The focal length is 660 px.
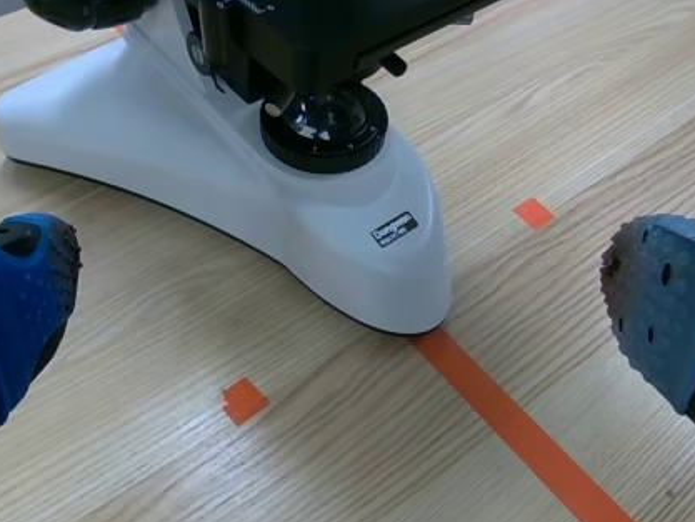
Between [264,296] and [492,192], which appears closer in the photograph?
[264,296]

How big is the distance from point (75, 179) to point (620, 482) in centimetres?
35.1

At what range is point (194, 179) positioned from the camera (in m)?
0.348

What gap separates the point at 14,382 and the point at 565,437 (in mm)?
289

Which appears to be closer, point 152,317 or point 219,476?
point 219,476

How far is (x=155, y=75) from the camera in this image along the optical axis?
36.8 cm

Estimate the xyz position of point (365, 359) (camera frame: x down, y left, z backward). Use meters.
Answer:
(0.051, -0.009, -0.346)

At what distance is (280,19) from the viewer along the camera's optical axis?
8.49 inches

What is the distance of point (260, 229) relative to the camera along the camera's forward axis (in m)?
0.345

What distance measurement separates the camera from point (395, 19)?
22.1 cm

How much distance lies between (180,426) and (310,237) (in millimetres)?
111

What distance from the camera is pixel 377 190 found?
0.329 meters

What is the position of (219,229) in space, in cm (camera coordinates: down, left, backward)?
(-1.8, 7.5, -37.5)

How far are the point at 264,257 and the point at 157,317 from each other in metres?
0.070

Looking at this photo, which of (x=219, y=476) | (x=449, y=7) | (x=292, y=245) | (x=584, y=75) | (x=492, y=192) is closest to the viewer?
(x=449, y=7)

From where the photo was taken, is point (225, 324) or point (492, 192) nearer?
point (225, 324)

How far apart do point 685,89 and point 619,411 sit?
0.290 metres

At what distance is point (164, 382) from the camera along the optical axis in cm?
32.7

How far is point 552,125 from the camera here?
47.3 centimetres

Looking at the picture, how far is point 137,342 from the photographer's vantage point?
0.339 m

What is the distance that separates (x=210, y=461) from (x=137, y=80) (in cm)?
21.7

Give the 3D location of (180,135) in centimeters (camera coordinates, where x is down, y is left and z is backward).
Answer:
(-6.8, 9.1, -35.1)

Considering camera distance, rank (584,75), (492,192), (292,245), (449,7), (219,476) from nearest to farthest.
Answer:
(449,7), (219,476), (292,245), (492,192), (584,75)
